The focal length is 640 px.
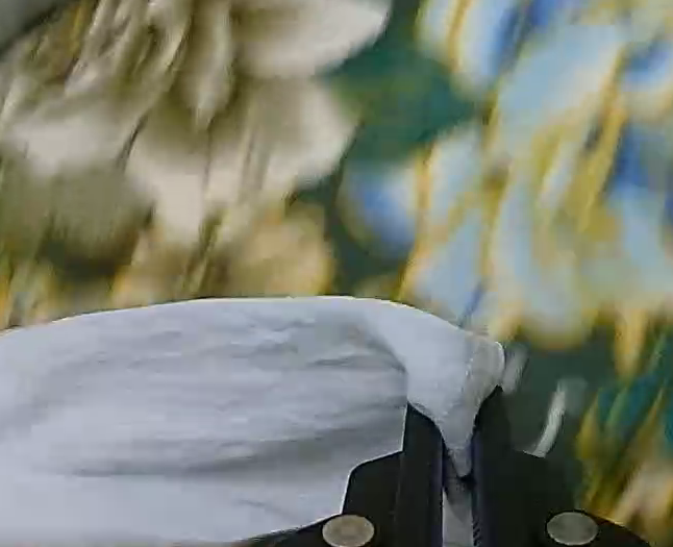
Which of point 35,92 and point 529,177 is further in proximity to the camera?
point 35,92

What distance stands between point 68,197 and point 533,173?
20.7 centimetres

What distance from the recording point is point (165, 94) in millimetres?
282

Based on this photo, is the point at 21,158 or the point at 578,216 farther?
the point at 21,158

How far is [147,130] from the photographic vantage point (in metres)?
0.278

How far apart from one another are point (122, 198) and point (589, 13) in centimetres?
22.0

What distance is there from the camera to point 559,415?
0.679 feet

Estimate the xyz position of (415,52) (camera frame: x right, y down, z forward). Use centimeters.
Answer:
(3.1, -9.3, 25.6)

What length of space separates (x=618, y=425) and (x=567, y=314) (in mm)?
44

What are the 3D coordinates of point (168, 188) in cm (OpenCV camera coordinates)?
(-7.3, -3.5, 26.6)

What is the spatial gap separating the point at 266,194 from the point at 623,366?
150 mm

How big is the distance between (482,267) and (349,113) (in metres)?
0.084

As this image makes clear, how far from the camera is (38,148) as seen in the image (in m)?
0.295

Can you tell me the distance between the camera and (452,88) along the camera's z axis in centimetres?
24.7

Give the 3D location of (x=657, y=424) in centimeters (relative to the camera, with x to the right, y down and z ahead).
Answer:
(11.0, 5.5, 19.8)

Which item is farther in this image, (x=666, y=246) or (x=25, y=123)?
(x=25, y=123)

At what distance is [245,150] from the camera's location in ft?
0.855

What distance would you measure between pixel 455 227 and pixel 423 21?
0.097 meters

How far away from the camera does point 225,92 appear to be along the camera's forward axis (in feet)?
0.895

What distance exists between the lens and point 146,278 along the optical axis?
0.255m

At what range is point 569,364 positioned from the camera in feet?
0.692
